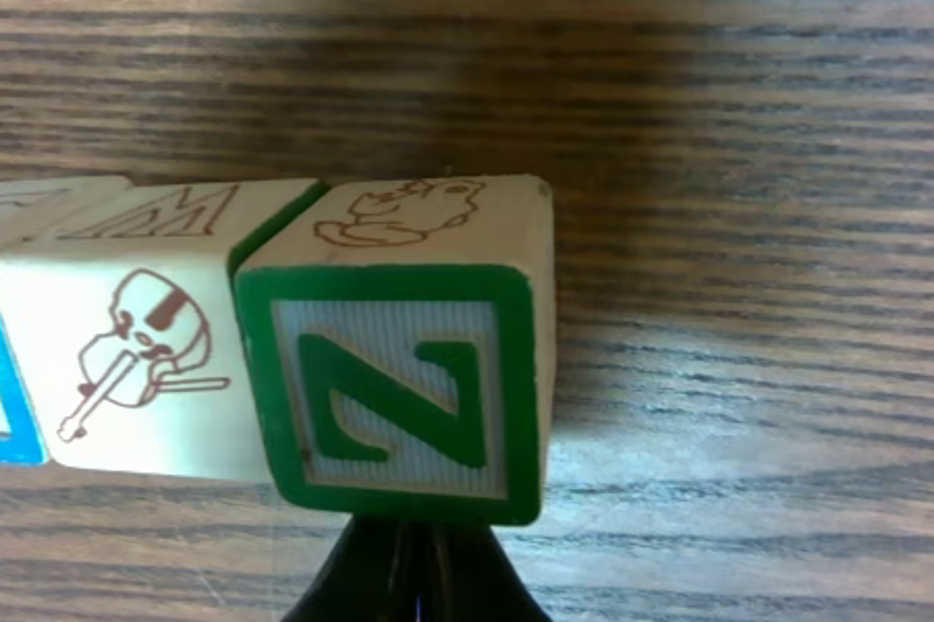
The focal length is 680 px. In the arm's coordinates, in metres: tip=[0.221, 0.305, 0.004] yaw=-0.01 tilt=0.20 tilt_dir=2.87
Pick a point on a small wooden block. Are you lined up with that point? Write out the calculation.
Small wooden block: at (395, 293)
Going straight down, the gripper lands at: (431, 440)
Gap right in the image ~ 0.002 m
Gap up in the image ~ 0.039 m
Image right, in the arm's axes = (cos(yaw), sin(yaw)) = (cos(-0.01), sin(-0.01)) = (1.000, -0.010)
Image up, in the arm's axes = (-sin(yaw), cos(yaw)) = (0.010, 1.000)
Move = gap right * image right + gap up * image up = 0.002 * (1.000, -0.010) + 0.039 * (0.010, 1.000) = (0.002, 0.039) m
Goal = tip + move = (0.221, 0.305) + (0.002, 0.039) = (0.223, 0.344) m
Length of the move = sqrt(0.002**2 + 0.039**2) = 0.039 m
Lined up (within 0.02 m)? 0.039 >= 0.02, so no
